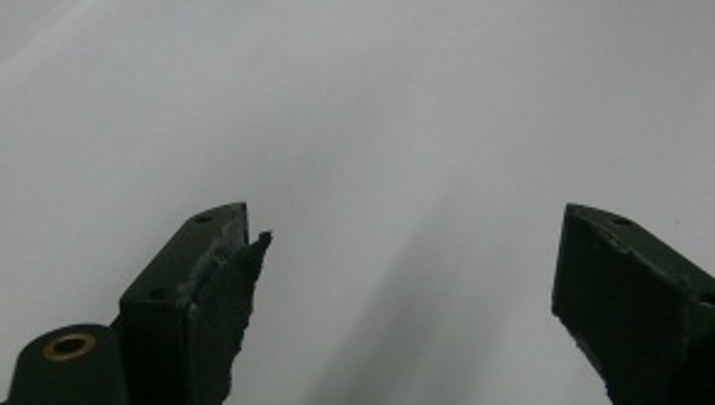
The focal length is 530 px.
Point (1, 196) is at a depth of 182 mm.
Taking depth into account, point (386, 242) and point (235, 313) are 97 mm apart.
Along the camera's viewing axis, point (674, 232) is 186 mm out.
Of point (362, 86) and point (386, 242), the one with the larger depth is point (362, 86).
